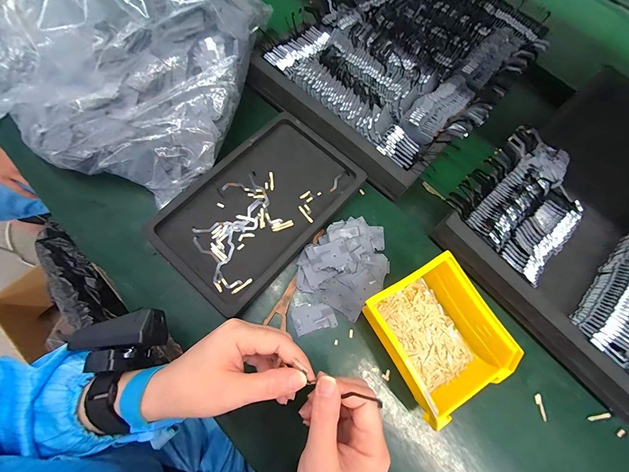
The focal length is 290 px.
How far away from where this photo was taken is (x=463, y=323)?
0.33 meters

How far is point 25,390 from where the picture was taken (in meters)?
0.23

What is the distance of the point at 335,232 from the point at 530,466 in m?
0.32

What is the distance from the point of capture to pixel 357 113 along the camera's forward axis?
37.7 centimetres

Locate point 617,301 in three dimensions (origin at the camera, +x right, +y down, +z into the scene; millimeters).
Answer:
(328, 71, 310)

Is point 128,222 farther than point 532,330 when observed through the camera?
Yes

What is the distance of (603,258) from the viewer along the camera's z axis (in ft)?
1.20

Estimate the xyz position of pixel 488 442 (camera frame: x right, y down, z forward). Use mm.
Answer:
(187, 222, 307)

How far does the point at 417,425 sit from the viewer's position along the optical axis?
1.010 ft

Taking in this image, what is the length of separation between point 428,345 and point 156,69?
458 mm

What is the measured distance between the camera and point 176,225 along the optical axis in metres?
0.35

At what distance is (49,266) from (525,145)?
0.75m

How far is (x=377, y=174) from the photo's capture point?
369 mm

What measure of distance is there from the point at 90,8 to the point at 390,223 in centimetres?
40.5

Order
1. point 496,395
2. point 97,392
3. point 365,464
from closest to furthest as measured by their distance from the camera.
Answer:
point 365,464, point 97,392, point 496,395

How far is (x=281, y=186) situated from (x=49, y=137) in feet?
0.92

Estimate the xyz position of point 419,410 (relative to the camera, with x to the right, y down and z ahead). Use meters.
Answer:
(0.115, 0.192, 0.314)

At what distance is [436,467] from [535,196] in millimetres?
324

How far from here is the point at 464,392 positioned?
0.29 meters

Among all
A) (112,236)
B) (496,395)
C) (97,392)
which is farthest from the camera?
(112,236)

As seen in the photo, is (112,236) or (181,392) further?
(112,236)

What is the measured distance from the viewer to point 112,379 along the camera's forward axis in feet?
0.73

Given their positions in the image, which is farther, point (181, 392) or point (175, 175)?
point (175, 175)
